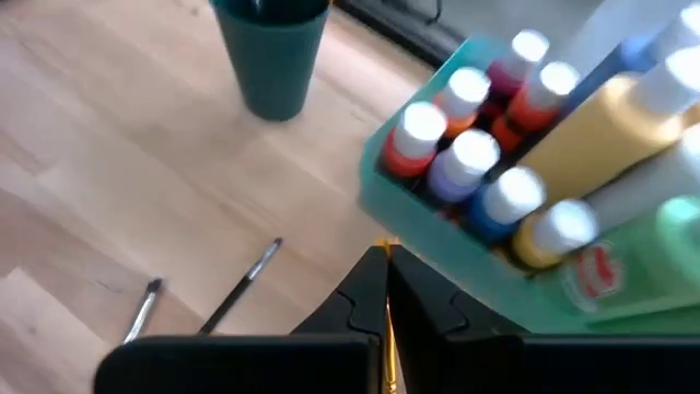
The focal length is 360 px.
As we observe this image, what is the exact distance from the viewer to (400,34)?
376 mm

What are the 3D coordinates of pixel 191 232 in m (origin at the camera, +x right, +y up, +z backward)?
(-0.120, -0.026, -0.257)

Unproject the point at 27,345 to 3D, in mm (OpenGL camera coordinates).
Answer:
(-196, -88, -209)

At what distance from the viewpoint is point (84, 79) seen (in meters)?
0.296

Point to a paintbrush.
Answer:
[389,360]

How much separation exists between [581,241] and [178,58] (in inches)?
13.89

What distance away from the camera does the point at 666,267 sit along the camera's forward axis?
16.2cm

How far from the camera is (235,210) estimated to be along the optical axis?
270mm

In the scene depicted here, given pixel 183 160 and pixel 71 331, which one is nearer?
pixel 71 331

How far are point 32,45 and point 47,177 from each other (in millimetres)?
137

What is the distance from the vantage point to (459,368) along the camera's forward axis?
5.1 centimetres

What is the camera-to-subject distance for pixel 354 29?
1.272 feet

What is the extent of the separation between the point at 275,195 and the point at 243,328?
0.102 m

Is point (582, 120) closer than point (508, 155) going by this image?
Yes

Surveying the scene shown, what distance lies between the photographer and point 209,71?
32.4cm

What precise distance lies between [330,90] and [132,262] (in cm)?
22.1

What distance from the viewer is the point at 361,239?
0.279 meters

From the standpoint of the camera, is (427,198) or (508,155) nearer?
(427,198)
